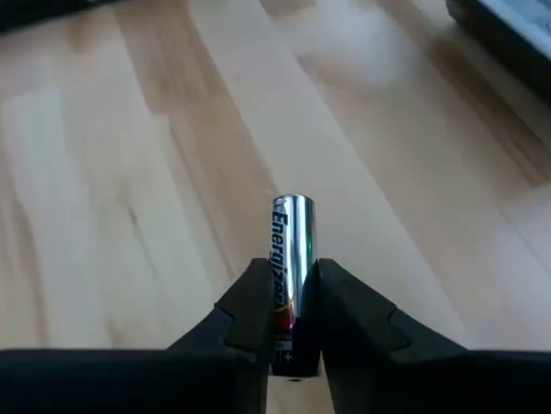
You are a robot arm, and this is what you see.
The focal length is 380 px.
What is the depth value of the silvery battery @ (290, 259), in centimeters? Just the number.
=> 9.7
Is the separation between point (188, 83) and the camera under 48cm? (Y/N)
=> Y
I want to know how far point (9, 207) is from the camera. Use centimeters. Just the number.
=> 16.9
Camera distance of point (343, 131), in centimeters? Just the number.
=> 19.5
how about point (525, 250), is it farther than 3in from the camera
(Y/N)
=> Y
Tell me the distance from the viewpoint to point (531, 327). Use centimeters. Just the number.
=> 15.2
